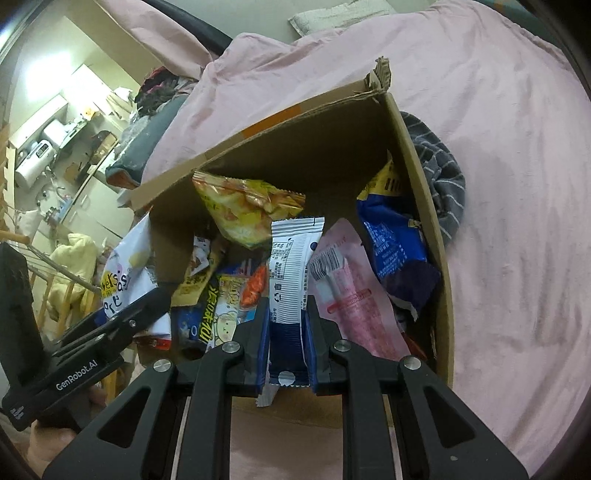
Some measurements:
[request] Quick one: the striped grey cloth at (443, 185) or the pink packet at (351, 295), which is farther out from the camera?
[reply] striped grey cloth
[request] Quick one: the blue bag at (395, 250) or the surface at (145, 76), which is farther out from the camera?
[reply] surface at (145, 76)
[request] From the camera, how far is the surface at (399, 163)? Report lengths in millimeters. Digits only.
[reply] 122
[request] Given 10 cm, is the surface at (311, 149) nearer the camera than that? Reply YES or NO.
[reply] NO.
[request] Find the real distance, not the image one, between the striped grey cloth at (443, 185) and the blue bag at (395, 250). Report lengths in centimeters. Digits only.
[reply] 12.3
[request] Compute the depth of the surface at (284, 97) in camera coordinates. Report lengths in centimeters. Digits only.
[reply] 52.1
